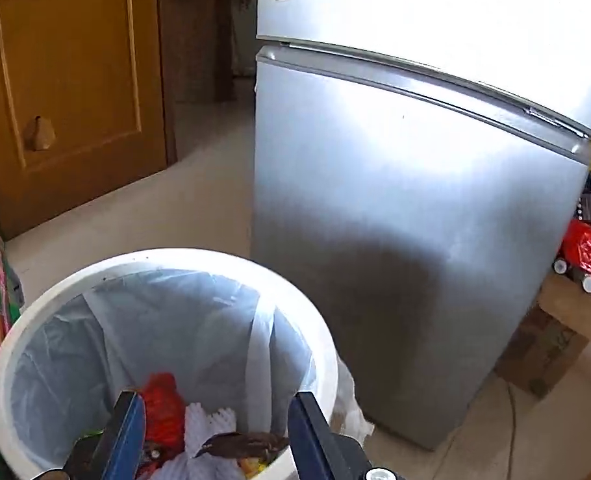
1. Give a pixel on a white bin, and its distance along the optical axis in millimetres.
(x=61, y=317), 285 millimetres
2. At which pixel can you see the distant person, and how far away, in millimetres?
I can't find the distant person in this picture.
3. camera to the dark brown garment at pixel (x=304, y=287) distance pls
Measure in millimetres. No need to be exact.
This photo doesn't show any dark brown garment.
